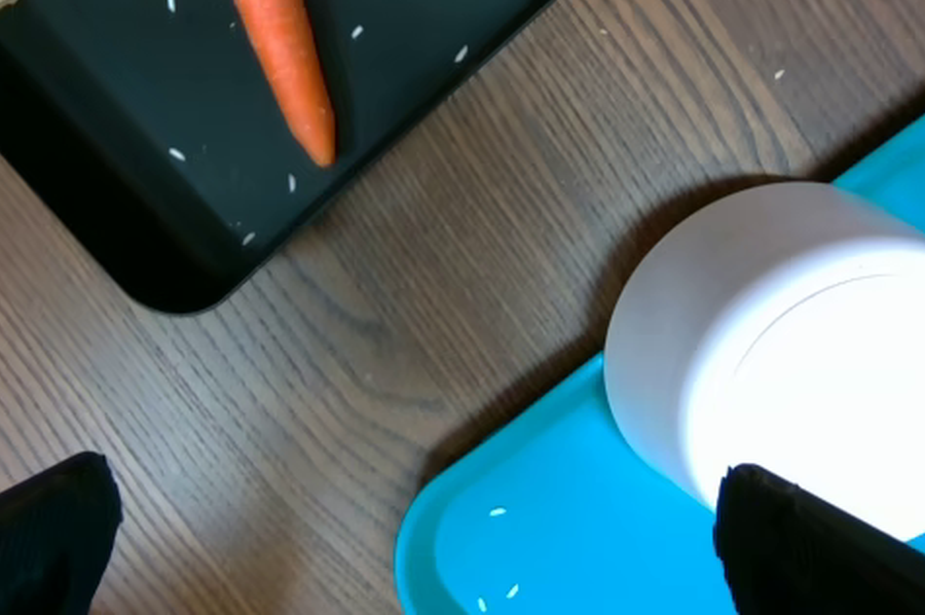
Of the black tray @ (98, 80) and the teal tray @ (548, 528), the manipulator's fingertips sit nearer to the teal tray.
